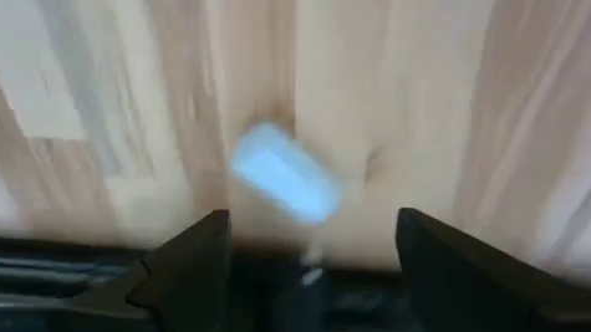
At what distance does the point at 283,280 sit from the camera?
0.299 m

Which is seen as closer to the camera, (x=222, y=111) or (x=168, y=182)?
(x=222, y=111)

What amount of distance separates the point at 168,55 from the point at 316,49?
0.080 meters

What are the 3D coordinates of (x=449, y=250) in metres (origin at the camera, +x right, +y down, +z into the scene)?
(0.030, 0.017, 0.081)

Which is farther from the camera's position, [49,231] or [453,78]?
[49,231]

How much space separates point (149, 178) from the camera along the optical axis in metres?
0.272

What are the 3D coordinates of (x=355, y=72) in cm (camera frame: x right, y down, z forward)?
(3.1, -4.9, 21.4)

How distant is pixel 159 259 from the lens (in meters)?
0.075

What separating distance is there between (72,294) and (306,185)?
0.848 feet

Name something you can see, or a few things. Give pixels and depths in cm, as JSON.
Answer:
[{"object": "pale-blue bottle", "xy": [285, 173], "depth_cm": 22.8}]

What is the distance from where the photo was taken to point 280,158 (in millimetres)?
225

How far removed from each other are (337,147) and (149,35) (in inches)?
4.86

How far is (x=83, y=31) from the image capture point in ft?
0.681

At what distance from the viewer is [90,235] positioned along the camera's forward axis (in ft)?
1.042

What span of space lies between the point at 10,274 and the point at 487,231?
391mm

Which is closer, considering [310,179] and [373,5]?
[373,5]

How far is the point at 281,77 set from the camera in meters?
0.219

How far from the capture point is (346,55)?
209 mm
